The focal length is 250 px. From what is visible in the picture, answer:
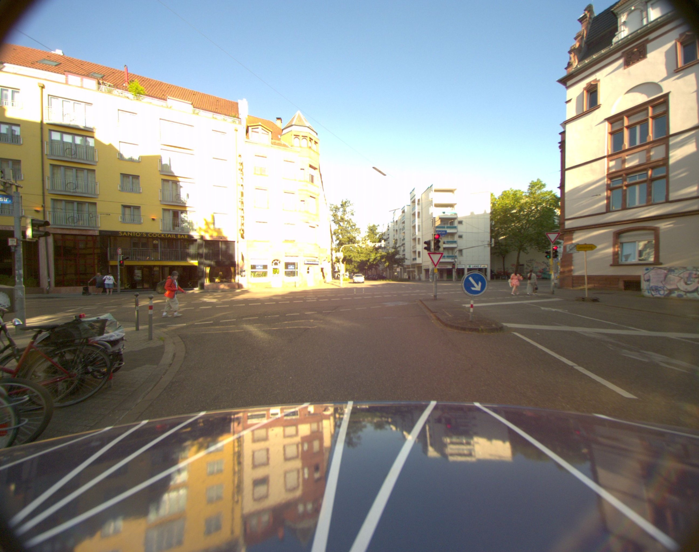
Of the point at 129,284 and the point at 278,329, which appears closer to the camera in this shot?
the point at 278,329

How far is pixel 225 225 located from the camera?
24.7m

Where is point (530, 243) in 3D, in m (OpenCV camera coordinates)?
(33.23, -6.59, 45.54)

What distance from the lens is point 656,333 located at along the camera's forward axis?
6.51 meters

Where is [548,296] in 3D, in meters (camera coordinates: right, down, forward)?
(13.03, 1.14, 16.18)

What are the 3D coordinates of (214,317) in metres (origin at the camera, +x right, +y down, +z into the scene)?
(-5.16, 1.46, 9.28)

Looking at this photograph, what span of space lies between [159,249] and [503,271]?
6706cm

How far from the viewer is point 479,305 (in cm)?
1175

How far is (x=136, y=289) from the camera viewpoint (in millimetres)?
23094

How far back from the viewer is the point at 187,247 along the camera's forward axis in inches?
936

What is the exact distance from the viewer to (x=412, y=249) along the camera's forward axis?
55.2 metres

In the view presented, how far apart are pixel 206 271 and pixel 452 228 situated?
133 ft

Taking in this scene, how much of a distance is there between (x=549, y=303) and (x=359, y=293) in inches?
454

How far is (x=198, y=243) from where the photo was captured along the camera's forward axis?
23.7m

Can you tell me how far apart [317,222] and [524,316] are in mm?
24805

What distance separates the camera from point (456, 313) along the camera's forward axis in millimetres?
8636

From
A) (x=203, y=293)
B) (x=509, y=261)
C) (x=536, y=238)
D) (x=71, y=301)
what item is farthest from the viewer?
(x=509, y=261)

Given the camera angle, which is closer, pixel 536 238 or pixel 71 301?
pixel 71 301

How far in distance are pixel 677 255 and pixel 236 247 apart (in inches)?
1312

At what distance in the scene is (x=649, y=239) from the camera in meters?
16.0

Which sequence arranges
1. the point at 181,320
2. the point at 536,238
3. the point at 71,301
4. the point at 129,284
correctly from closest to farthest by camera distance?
the point at 181,320, the point at 71,301, the point at 129,284, the point at 536,238

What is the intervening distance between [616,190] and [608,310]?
1269 centimetres

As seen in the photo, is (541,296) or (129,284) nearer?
(541,296)
